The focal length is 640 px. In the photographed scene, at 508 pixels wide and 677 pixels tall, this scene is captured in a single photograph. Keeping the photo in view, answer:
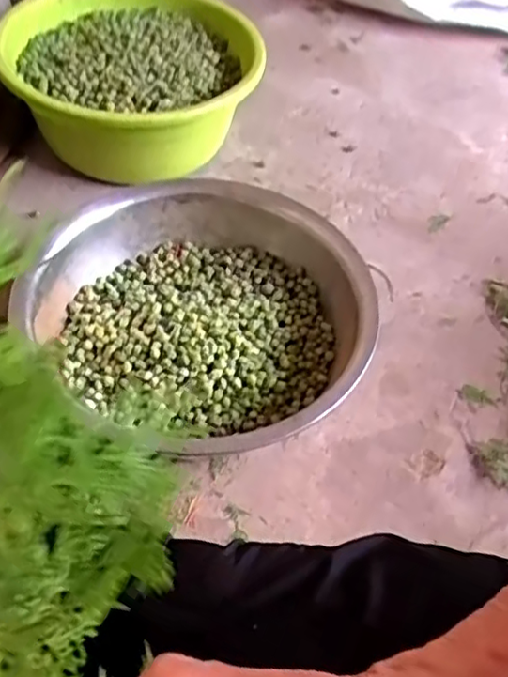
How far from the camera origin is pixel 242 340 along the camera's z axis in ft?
2.695

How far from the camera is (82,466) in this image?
0.176 metres

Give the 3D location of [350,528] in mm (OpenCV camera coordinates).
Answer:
(117, 229, 765)

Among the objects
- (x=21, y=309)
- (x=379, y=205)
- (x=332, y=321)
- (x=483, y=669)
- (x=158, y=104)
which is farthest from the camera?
(x=379, y=205)

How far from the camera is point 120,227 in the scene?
921 millimetres

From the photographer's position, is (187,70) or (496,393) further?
(187,70)

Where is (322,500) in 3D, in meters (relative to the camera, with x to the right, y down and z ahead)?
(0.085, 0.200, 0.782)

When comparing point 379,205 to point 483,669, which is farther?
point 379,205

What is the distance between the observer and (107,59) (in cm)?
106.7

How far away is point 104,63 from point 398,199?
55.0cm

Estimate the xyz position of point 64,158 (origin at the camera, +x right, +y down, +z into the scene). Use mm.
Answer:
(-319, -303, 1072)

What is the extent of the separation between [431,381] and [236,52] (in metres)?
0.667

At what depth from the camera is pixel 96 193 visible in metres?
1.060

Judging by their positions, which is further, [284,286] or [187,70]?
[187,70]

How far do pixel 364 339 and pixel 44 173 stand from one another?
0.650 metres

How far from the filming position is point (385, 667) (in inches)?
9.36

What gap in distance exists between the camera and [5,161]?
107.6 centimetres

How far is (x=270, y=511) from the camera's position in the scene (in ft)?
2.545

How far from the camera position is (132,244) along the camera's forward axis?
93.4cm

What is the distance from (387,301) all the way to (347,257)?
18.1 cm

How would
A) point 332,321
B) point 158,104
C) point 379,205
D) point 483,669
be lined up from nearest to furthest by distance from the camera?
point 483,669 < point 332,321 < point 158,104 < point 379,205

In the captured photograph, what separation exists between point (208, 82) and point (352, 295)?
485 mm

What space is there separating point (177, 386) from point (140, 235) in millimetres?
271
